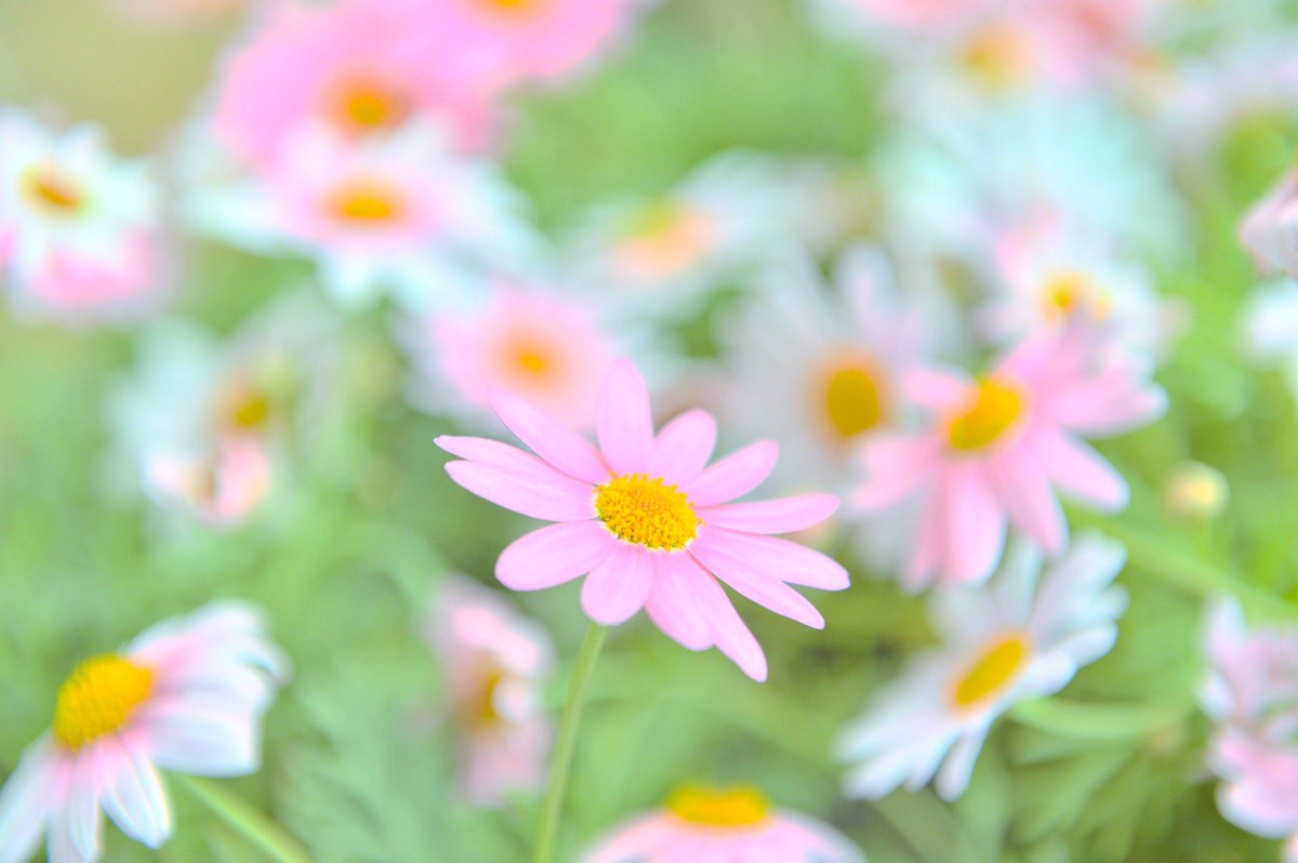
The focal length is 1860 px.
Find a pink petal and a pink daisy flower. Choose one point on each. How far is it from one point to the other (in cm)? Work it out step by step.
Pink petal: pixel (779, 558), depth: about 21.1 cm
Pink daisy flower: pixel (650, 519), depth: about 20.9 cm
Difference across the image: about 1.5 cm
Depth difference = 21.1 - 20.9 = 0.2 cm
Distance = sqrt(difference across the image^2 + depth difference^2) = sqrt(1.5^2 + 0.2^2) = 1.5 cm
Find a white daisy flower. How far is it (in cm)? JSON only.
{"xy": [987, 667], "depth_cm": 26.3}
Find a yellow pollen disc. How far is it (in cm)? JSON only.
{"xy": [647, 512], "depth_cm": 20.9}
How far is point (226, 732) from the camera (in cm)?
22.8
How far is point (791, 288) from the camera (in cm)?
33.4
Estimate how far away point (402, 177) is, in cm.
34.6
